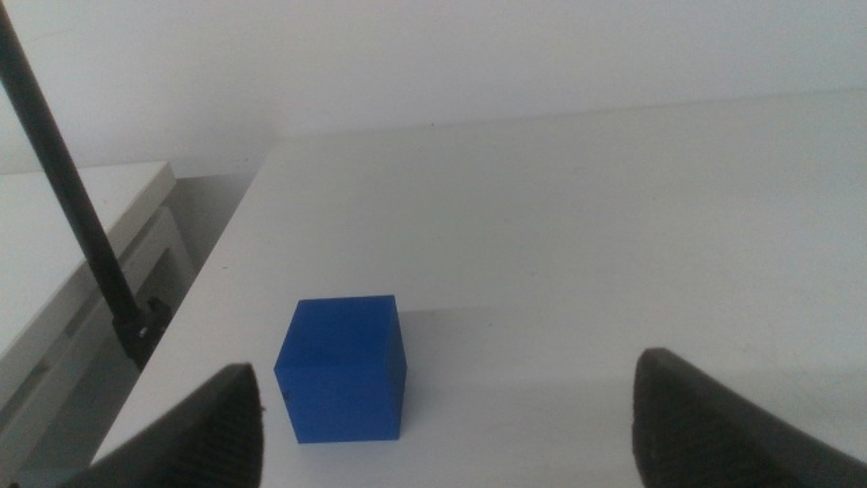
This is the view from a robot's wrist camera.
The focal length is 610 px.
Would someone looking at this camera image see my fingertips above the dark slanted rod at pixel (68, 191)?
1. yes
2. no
2.
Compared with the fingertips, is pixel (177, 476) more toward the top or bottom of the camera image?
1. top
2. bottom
2.
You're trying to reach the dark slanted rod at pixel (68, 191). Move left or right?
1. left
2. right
1.
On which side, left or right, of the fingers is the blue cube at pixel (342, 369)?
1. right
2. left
2.
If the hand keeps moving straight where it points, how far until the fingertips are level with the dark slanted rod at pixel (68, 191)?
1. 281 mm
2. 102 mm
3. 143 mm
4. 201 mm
1.
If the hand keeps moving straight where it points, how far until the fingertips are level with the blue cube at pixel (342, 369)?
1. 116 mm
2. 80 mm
1.
